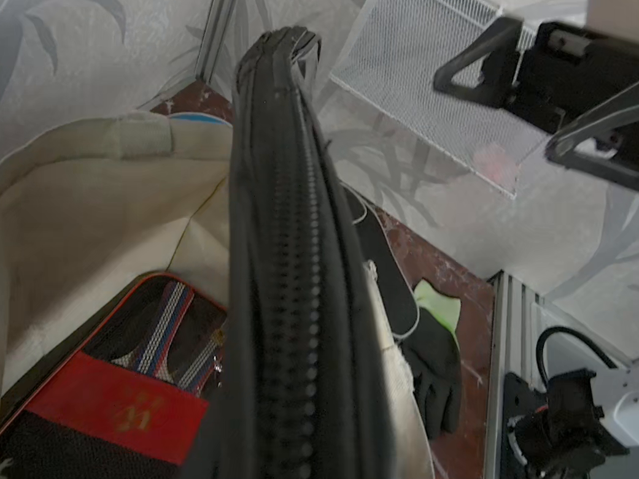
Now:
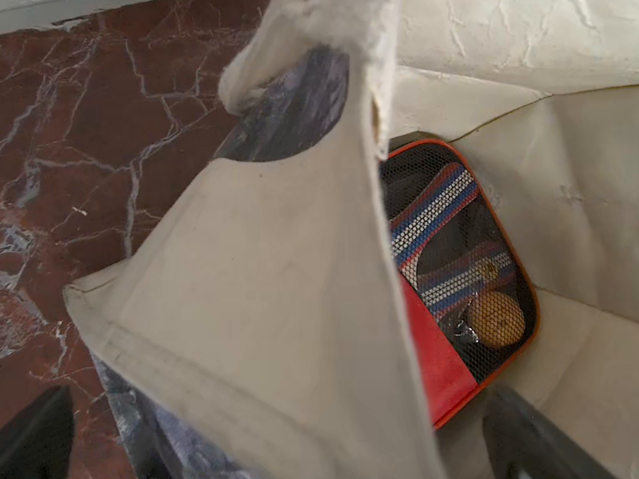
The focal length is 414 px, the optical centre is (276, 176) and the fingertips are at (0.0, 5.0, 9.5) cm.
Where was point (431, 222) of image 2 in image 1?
[165, 331]
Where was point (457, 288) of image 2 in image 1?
[203, 361]
